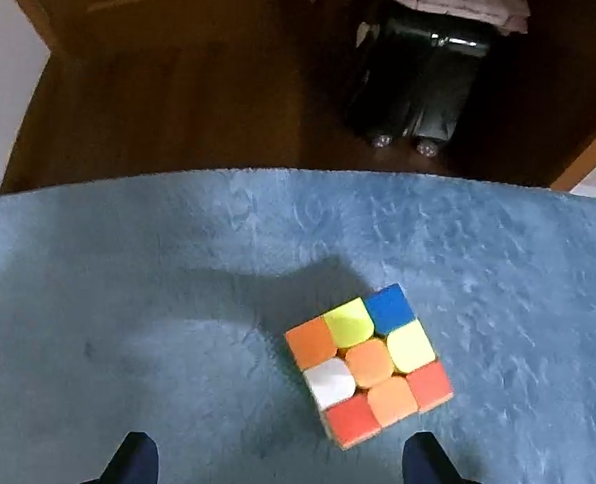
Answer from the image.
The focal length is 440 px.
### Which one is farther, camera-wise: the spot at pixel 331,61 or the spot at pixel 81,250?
The spot at pixel 331,61 is the farther one.

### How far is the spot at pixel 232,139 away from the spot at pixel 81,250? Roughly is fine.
roughly 33 inches

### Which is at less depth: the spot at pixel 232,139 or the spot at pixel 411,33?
The spot at pixel 411,33 is closest.

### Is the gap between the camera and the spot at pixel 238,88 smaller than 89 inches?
Yes

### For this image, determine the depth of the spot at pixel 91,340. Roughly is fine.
9 inches, roughly.

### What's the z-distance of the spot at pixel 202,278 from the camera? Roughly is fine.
9 inches or so.

